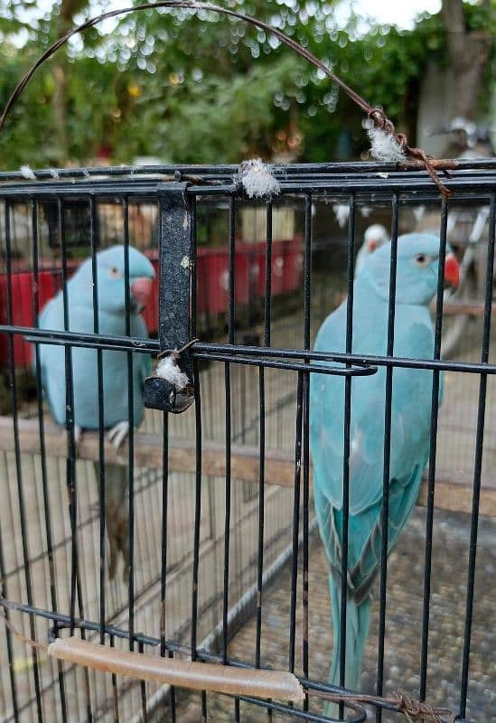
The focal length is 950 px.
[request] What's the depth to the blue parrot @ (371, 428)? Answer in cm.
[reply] It's roughly 65.6cm from the lens.
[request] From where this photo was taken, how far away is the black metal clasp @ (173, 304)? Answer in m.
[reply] 0.495m from the camera.
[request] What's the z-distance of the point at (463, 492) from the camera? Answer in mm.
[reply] Estimated at 592mm.
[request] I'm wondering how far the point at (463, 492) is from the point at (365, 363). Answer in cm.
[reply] My estimate is 16.1cm.
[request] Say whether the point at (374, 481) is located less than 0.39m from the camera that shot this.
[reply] No.
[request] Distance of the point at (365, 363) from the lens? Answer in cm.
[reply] I'd estimate 47.5cm.
